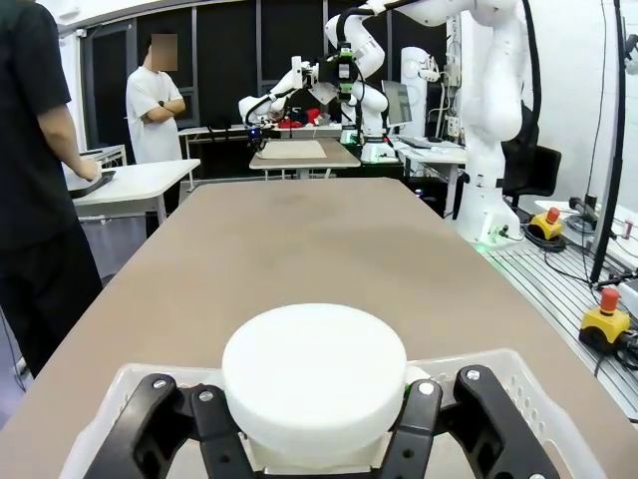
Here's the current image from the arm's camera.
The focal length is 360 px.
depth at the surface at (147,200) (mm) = 1074
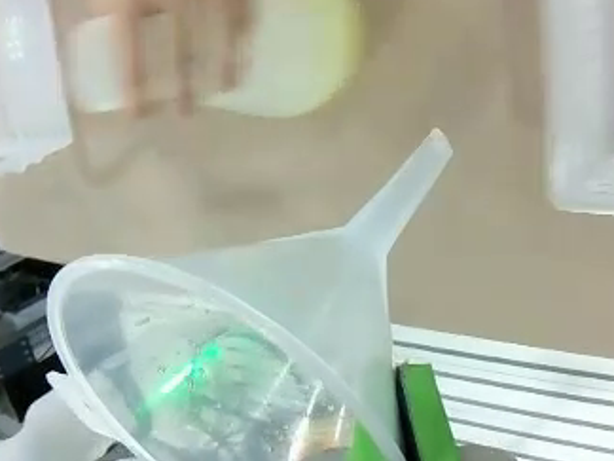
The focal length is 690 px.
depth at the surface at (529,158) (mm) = 430
